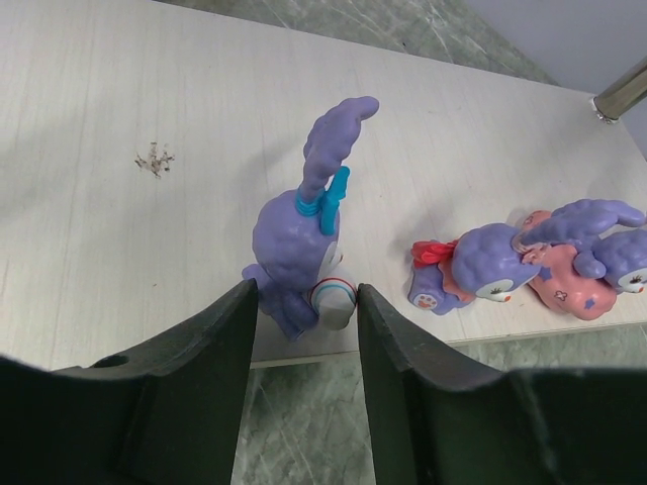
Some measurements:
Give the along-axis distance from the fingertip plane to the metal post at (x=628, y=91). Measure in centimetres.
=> 21.4 centimetres.
